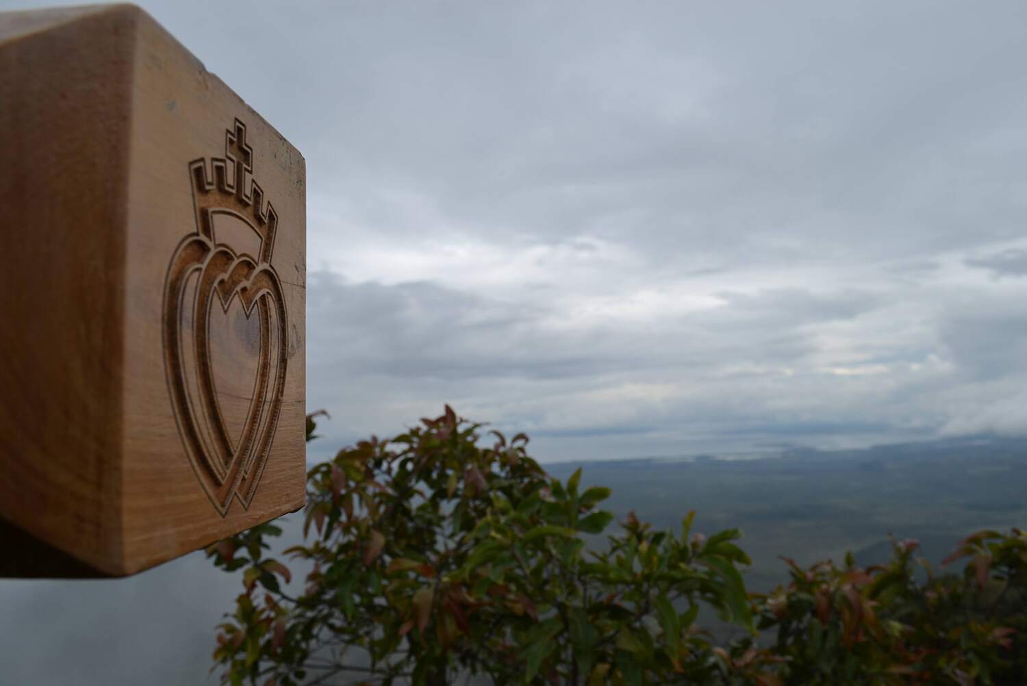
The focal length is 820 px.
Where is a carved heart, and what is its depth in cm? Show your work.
Pixel: (198, 372)
Edges: (211, 240), (227, 509)
Apparent size = sqrt((227 - 211)**2 + (509 - 240)**2) = 269 px
Real size ~ 9.6 cm
Depth = focal length * real size / apparent size = 820 * 9.6 / 269 = 29.3 cm
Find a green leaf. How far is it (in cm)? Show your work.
Pixel: (732, 591)
Edges: (716, 556), (754, 632)
Apparent size = sqrt((754 - 716)**2 + (632 - 556)**2) = 85 px
Real size ~ 7.2 cm
Depth = focal length * real size / apparent size = 820 * 7.2 / 85 = 69.5 cm
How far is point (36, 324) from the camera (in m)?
0.231
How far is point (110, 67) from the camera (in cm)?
24.8
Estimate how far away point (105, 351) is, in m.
0.237
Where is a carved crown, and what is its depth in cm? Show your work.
Pixel: (232, 190)
Edges: (225, 131), (262, 261)
Apparent size = sqrt((262 - 225)**2 + (261 - 131)**2) = 135 px
Real size ~ 5.0 cm
Depth = focal length * real size / apparent size = 820 * 5.0 / 135 = 30.4 cm
